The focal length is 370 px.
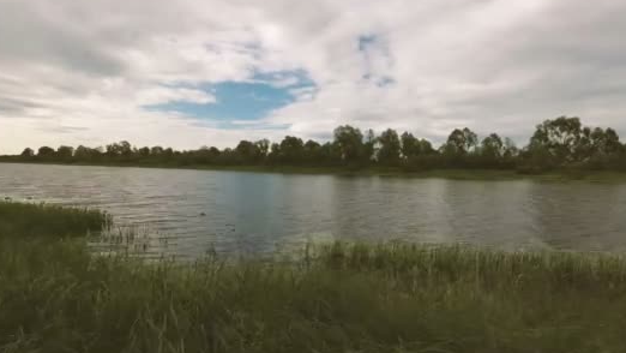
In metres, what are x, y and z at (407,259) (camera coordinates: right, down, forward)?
(3.34, 2.98, 13.65)

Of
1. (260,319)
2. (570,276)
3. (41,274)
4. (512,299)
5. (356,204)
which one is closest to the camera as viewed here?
(260,319)

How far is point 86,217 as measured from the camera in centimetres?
1969

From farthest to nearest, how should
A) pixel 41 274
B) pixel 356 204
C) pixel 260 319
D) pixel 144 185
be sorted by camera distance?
pixel 144 185, pixel 356 204, pixel 41 274, pixel 260 319

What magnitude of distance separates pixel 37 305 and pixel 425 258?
38.3ft

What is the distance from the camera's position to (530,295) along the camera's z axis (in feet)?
30.7

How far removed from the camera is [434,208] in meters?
37.1

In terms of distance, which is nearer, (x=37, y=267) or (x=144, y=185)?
(x=37, y=267)

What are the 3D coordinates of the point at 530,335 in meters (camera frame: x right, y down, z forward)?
(2.92, 2.14, 5.26)

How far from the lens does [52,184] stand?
170ft

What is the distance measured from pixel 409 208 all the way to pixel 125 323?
111ft

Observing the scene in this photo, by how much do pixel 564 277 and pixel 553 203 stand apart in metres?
36.0

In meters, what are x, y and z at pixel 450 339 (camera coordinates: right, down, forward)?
(1.73, 2.06, 4.89)

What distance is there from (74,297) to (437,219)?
28.0 meters

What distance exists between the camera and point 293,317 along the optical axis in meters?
5.24

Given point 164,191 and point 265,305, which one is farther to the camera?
point 164,191

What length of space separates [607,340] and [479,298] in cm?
213

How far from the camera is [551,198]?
1927 inches

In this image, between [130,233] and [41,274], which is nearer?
[41,274]

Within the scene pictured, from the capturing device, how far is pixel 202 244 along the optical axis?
17856mm

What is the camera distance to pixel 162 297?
559 centimetres

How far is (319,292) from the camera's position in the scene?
6.35 meters

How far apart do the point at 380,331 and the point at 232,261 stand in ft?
29.0
